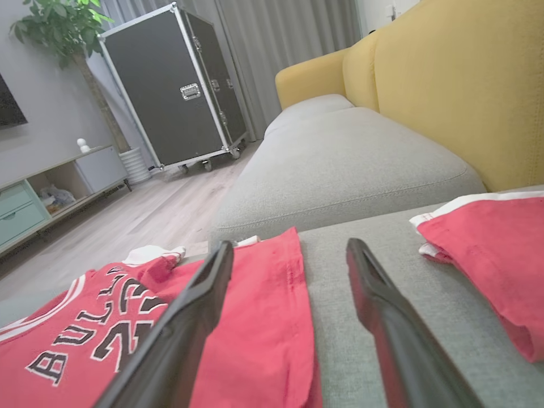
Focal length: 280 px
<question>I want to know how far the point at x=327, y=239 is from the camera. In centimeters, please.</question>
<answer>Its depth is about 33.5 centimeters.</answer>
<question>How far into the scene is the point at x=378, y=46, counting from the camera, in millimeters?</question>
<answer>I'd estimate 1248 millimeters.</answer>
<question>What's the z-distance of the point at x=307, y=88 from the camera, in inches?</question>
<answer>Maybe 101.4 inches.</answer>
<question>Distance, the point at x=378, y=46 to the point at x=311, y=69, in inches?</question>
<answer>~53.3 inches</answer>
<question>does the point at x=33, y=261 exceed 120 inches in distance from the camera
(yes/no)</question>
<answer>No</answer>
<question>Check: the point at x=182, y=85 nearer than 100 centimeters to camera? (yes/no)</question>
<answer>No</answer>
